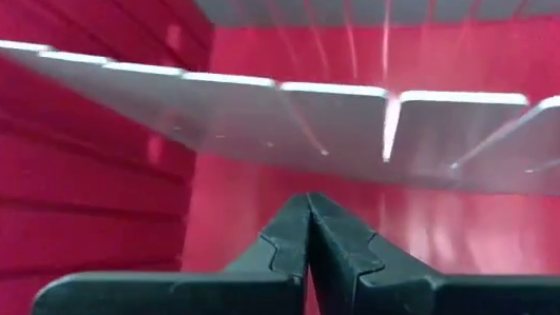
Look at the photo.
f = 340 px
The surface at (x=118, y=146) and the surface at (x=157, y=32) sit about 9.0 cm from each other.
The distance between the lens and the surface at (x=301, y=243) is 7.0 cm.
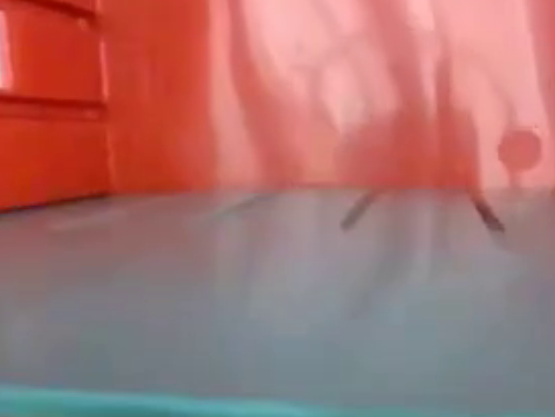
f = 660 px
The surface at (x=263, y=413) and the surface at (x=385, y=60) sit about 18.5 cm from each other.
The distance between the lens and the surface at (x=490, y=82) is 22.6 cm.
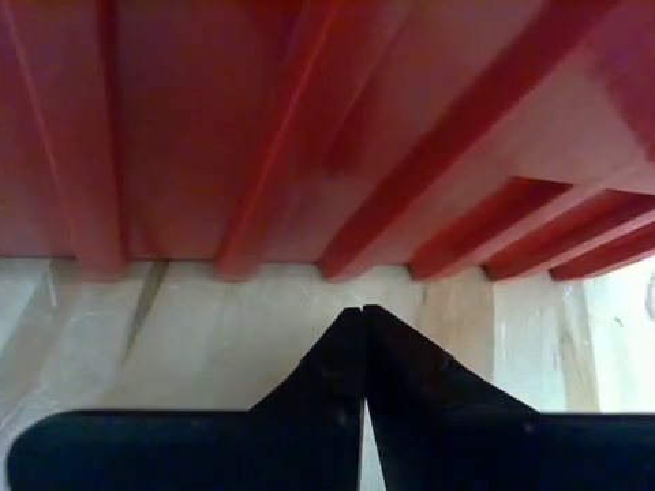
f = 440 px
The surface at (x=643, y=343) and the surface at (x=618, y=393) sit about 3.0 cm from each other.
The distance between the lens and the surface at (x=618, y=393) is 15.9 cm.
